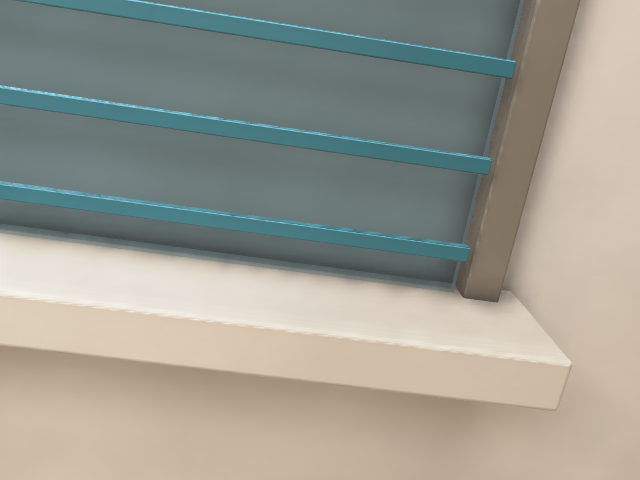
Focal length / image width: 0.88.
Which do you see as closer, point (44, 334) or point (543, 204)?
point (44, 334)

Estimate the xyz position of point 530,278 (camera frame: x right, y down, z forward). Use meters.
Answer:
(0.270, 0.049, 0.724)

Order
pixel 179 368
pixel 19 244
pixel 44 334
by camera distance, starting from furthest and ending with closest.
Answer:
pixel 179 368 → pixel 19 244 → pixel 44 334

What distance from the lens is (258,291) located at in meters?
0.607

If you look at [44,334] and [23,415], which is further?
[23,415]

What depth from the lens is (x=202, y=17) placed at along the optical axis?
0.553 meters

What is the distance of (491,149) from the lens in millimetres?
647

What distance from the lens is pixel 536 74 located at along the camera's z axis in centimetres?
59.5

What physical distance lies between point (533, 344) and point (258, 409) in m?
0.384

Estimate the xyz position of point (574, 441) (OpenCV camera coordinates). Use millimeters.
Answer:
(364, 288, 806)

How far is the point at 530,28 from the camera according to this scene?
582mm

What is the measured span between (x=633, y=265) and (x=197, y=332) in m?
0.552

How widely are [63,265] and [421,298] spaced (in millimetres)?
396

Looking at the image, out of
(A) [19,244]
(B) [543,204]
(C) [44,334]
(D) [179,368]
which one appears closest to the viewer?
(C) [44,334]

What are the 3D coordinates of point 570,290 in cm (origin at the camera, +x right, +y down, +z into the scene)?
(32.5, 6.5, 73.1)

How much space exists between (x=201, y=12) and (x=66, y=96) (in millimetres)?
163

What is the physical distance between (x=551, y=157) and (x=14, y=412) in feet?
2.553

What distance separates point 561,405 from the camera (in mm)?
786

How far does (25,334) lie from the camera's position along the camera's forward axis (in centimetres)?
53.6

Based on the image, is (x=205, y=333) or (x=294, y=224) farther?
(x=294, y=224)

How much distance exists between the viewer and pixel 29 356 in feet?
2.445

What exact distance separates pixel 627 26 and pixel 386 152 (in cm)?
31.1

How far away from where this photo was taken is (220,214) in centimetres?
61.7
